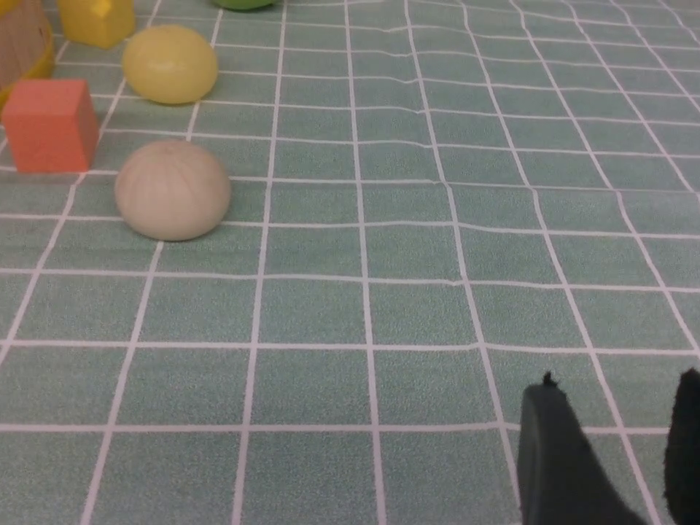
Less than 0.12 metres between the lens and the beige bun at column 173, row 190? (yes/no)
no
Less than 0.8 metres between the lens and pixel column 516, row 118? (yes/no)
yes
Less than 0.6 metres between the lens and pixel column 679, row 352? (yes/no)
yes
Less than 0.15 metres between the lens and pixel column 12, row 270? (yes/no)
no
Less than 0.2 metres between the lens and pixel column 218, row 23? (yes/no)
no
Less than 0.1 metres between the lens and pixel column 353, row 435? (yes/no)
no
